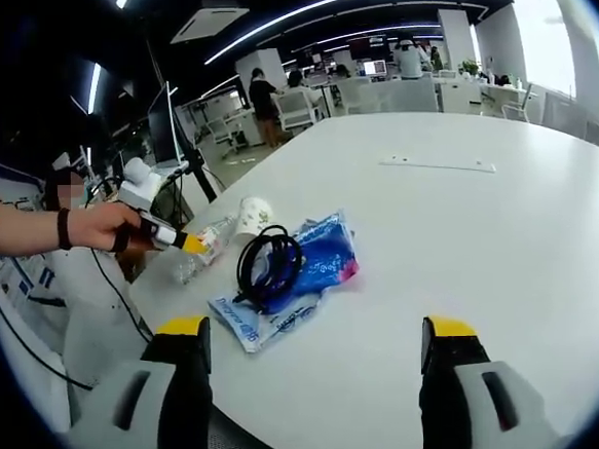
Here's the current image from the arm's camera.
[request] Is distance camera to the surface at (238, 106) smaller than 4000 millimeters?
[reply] no
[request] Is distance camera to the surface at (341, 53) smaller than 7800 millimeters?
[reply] yes
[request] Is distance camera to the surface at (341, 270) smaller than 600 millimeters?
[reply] yes
